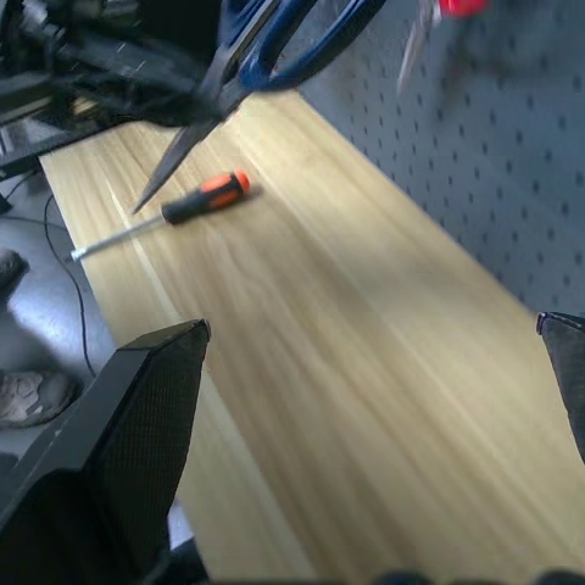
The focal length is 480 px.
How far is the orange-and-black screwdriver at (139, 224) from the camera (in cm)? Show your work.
Real size ≈ 17.9 cm
Edge pixels: (72, 251), (249, 180)
Apparent size = √((249 − 72)² + (251 − 180)²) = 191 px
Distance from the camera = focal length × real size ÷ apparent size = 480 × 17.9 ÷ 191 = 45.0 cm
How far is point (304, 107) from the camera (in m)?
0.562
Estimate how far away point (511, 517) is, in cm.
29.3
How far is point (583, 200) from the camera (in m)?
0.290
